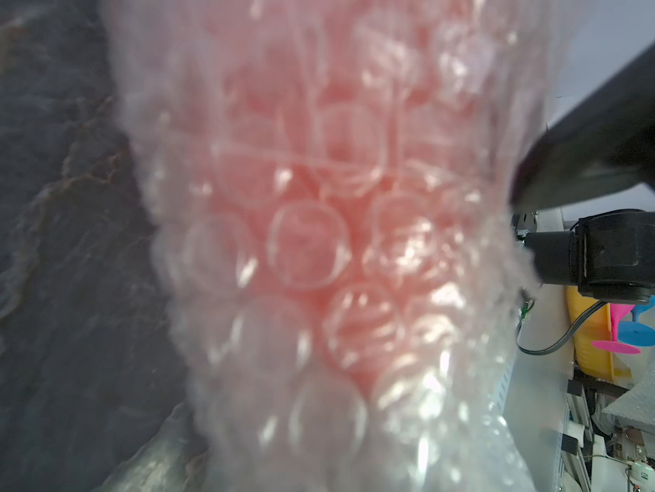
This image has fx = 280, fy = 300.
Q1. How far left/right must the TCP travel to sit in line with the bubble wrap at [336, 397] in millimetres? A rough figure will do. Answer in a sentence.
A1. The lateral offset of the bubble wrap at [336, 397] from the gripper fingertips is 5 millimetres to the left.

